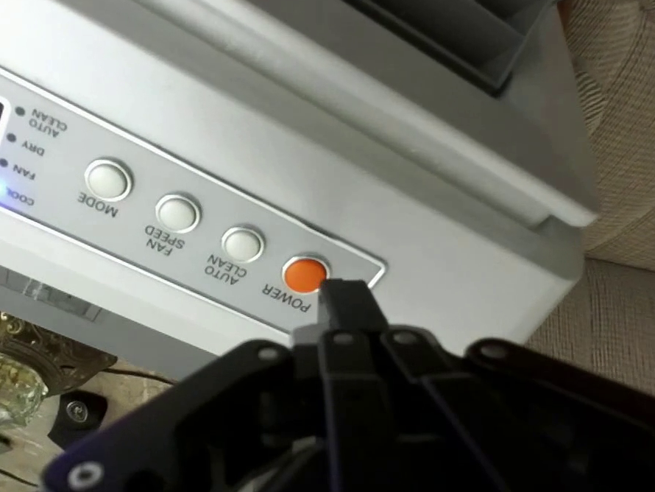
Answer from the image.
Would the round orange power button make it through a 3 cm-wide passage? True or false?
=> true
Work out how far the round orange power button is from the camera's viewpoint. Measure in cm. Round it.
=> approx. 20 cm
